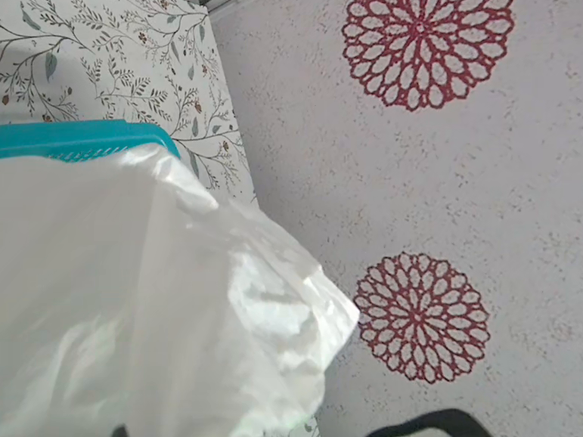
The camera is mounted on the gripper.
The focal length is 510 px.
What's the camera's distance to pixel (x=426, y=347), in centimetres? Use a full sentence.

From the lens, pixel (x=426, y=347) is about 80.9 cm away.

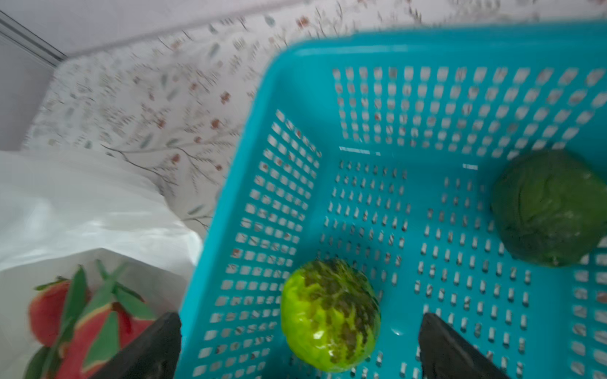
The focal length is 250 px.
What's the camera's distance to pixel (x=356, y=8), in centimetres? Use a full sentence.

From the lens, pixel (x=356, y=8) is about 32.1 cm away.

